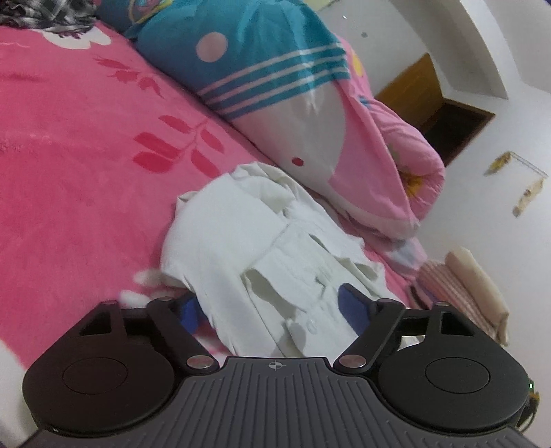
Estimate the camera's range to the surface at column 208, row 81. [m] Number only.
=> 0.374
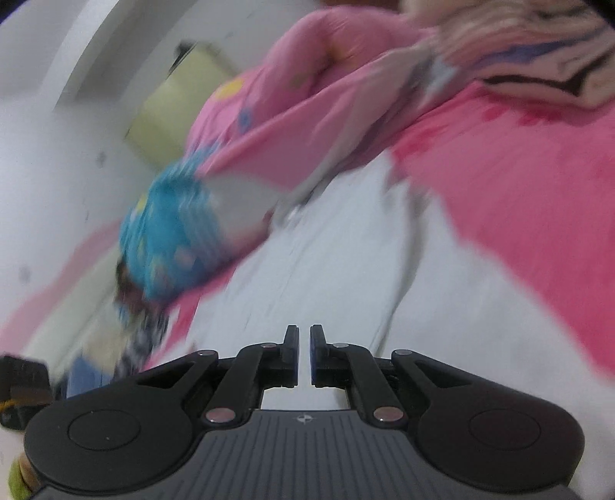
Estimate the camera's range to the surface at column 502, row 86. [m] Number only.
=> 0.274
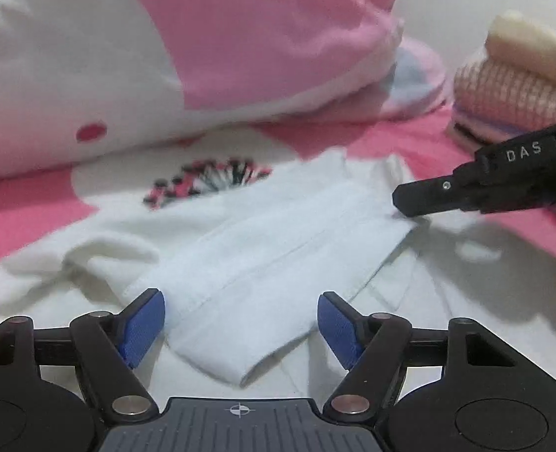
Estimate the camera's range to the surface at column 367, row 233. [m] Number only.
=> 0.220
